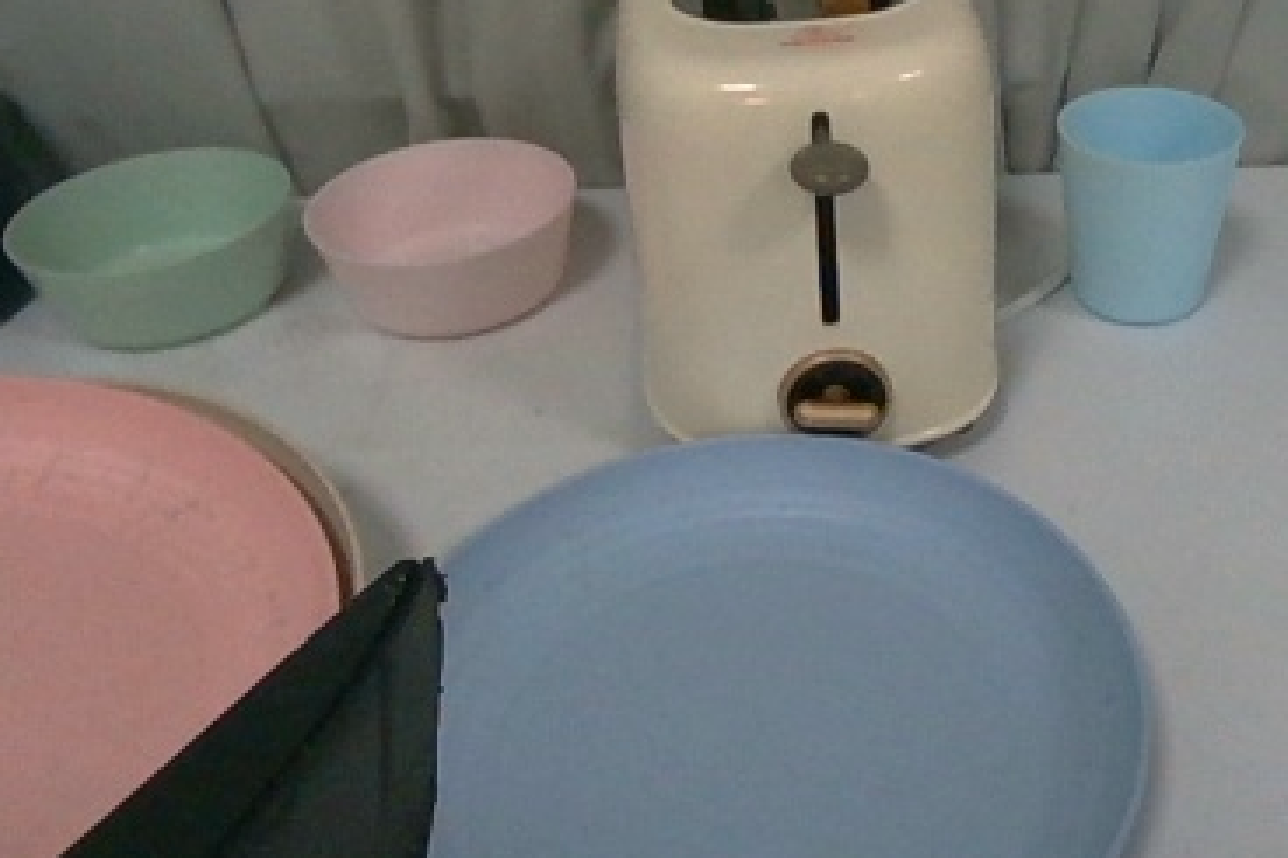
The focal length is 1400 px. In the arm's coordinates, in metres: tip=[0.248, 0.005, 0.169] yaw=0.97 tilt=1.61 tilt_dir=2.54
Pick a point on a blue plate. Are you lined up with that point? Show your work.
Blue plate: pixel (771, 747)
Spot straight below the gripper: below the picture
Gap right in the picture ≈ -0.037 m
Gap up in the picture ≈ 0.215 m
Picture right, in the arm's axes = (cos(yaw), sin(yaw)) = (cos(0.97), sin(0.97)) = (0.565, 0.825)
Picture up, in the arm's axes = (-sin(yaw), cos(yaw)) = (-0.825, 0.565)
Move = gap right × picture right + gap up × picture up = -0.037 × (0.565, 0.825) + 0.215 × (-0.825, 0.565) = (-0.198, 0.091) m
New position = tip + move = (0.248, 0.005) + (-0.198, 0.091) = (0.050, 0.096) m
Distance to move = √((-0.198)² + 0.091²) = 0.218 m
Lined up (within 0.02 m)? 0.218 ≥ 0.02, so no
